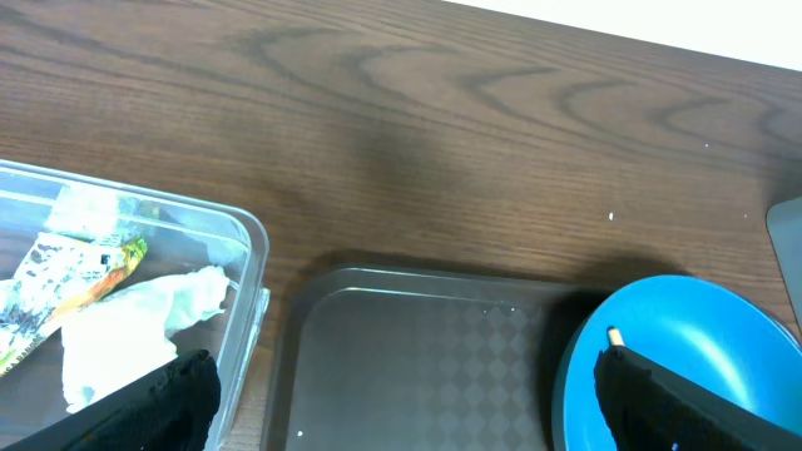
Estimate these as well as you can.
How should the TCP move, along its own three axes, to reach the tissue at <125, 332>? Left: 15.7 centimetres, down: 8.3 centimetres and forward: 10.7 centimetres.
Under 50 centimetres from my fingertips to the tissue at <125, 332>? Yep.
